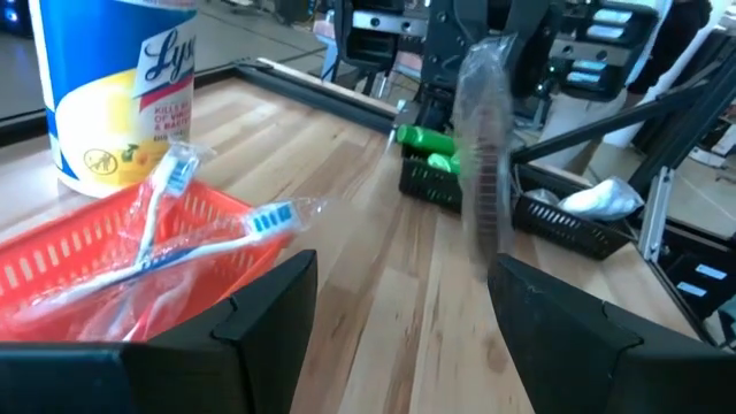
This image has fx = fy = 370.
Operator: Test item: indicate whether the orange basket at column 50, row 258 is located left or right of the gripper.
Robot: left
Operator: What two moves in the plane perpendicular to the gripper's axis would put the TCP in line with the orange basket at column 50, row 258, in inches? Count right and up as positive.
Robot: -7.7, -1.7
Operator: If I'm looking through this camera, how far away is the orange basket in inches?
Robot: 8.4
